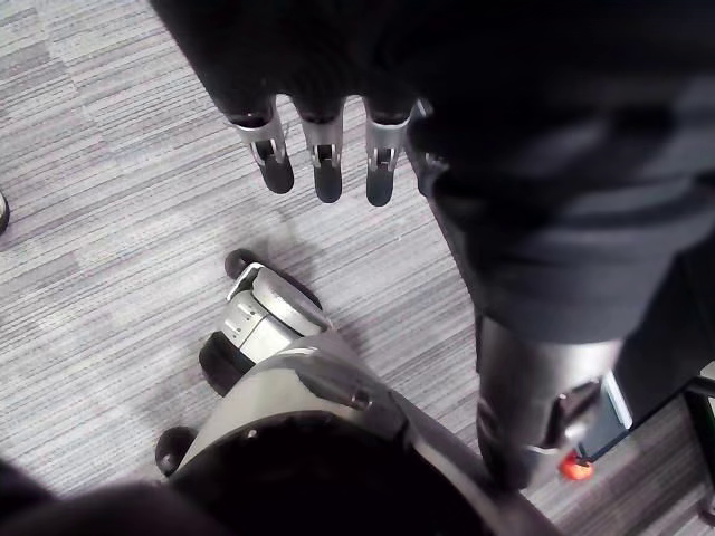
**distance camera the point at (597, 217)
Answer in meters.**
0.054 meters

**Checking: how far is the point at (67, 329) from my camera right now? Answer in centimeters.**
52.9 centimeters

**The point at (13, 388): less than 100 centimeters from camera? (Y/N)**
Y

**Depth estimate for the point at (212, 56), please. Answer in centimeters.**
8.2 centimeters

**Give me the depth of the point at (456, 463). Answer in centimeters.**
11.8 centimeters

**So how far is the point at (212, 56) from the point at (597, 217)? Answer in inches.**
3.5 inches

